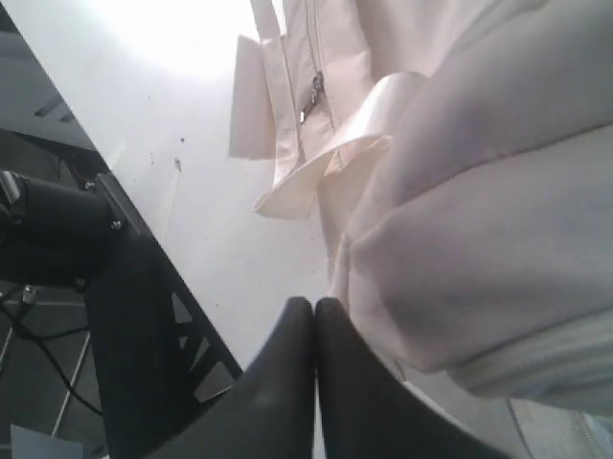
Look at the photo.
Q1. Looking from the camera, how much further away is the surface at (360, 341) than the surface at (210, 418)?
A1. 2.4 centimetres

Q2. Is the surface at (295, 342) at a shallower depth than the surface at (251, 121)?
A2. yep

Q3. Does the surface at (341, 362) appear closer to the camera than the surface at (192, 312) in this picture?
A3. yep

Q4. depth from camera for the surface at (604, 273)
A4. 9.4 centimetres

Q5. Estimate how far the surface at (295, 342) lies from the surface at (251, 121) in the physical scene.
A5. 32.0 centimetres

